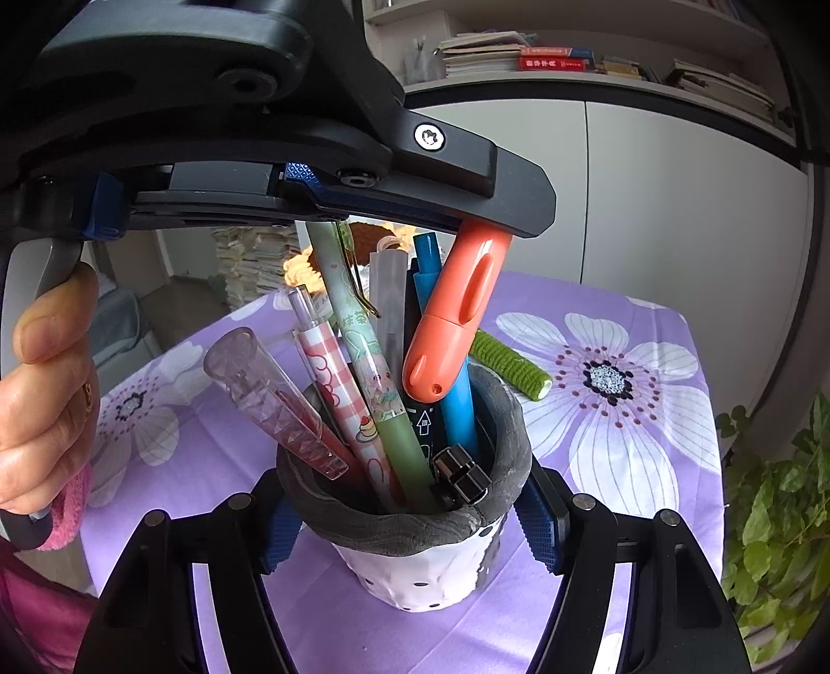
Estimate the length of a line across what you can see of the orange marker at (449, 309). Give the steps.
Real span ≈ 1.3 cm
Endpoints: (428, 301), (480, 323)
Apparent span = √((480 - 428)² + (323 - 301)²) = 56 px
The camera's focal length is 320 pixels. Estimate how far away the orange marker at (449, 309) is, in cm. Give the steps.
Depth = focal length × real span / apparent span = 320 × 1.3 / 56 = 7.4 cm
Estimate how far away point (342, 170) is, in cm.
4.7
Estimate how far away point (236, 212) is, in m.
0.073
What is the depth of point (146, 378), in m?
0.295
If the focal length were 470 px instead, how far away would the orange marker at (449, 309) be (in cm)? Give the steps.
Depth = focal length × real span / apparent span = 470 × 1.3 / 56 = 10.9 cm
